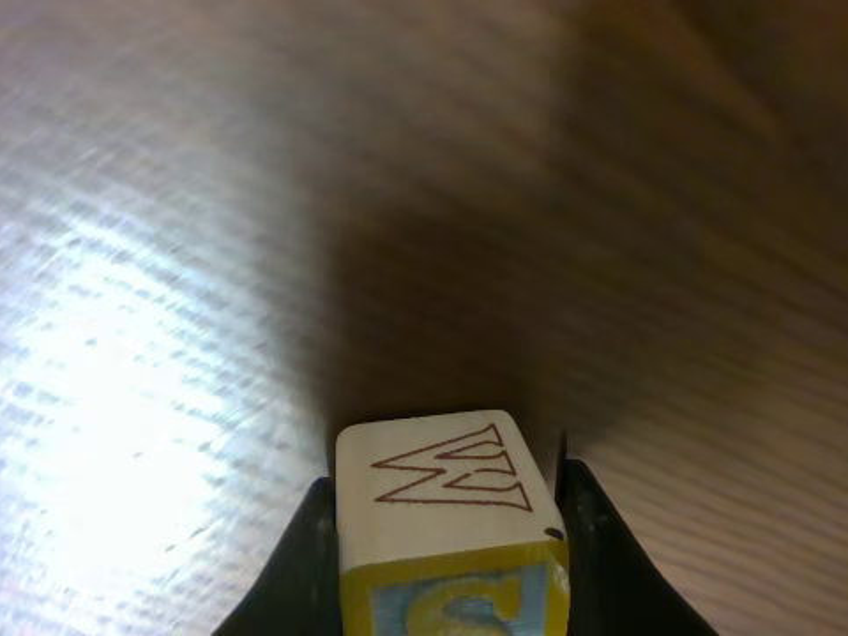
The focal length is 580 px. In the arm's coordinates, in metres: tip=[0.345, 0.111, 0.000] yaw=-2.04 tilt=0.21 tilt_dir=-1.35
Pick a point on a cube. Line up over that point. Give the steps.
Cube: at (454, 555)
Where the gripper would land: (429, 525)
Gap right in the picture: about -0.001 m
Gap up in the picture: about 0.012 m (measured parallel to the ground, though from here the point appears below the landing spot)
Picture right, in the arm's axes = (cos(yaw), sin(yaw)) = (cos(-2.04), sin(-2.04)) = (-0.452, -0.892)
Picture up, in the arm's axes = (-sin(yaw), cos(yaw)) = (0.892, -0.452)
Move = gap right * picture right + gap up * picture up = -0.001 * (-0.452, -0.892) + 0.012 * (0.892, -0.452) = (0.011, -0.005) m
Target = tip + move = (0.345, 0.111) + (0.011, -0.005) = (0.356, 0.106) m
Distance to move = sqrt(0.011^2 + (-0.005)^2) = 0.012 m
Lined up already (within 0.02 m)? 0.012 < 0.02, so yes
